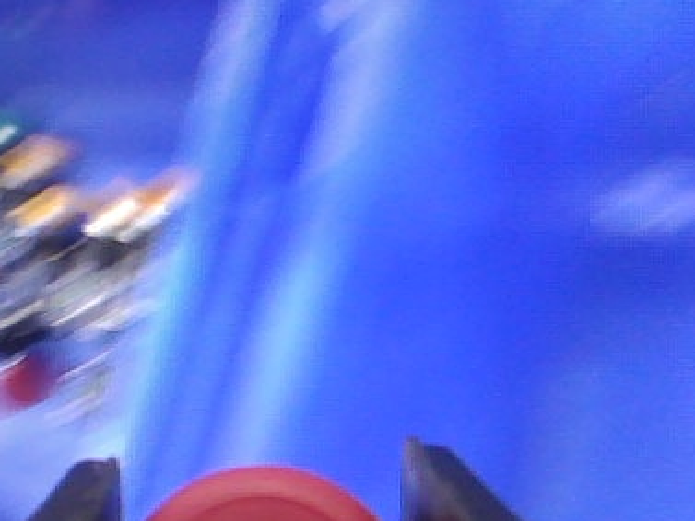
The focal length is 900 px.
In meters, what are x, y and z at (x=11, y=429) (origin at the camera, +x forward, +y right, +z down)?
(0.462, -0.177, 0.090)

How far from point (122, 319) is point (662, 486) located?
0.811ft

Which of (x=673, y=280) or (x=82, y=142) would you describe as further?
(x=82, y=142)

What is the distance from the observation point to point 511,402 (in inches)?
13.66

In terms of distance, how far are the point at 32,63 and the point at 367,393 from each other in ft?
0.971

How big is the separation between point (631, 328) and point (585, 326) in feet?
0.052

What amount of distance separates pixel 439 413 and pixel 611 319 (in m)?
0.078

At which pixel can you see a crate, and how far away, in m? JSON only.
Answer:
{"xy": [618, 221], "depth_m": 0.351}

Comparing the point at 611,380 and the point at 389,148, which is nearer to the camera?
the point at 389,148

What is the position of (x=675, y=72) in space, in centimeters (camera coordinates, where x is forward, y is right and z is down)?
(32.0, 10.9, -6.3)

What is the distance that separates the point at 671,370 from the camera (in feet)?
1.073

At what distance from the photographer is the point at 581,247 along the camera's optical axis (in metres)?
0.355

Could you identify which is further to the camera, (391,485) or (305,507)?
(391,485)

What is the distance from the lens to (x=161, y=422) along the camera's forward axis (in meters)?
0.229

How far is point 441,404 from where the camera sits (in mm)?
311

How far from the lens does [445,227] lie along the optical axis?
0.295 metres

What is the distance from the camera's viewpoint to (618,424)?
329 mm

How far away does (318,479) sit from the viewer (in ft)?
0.351
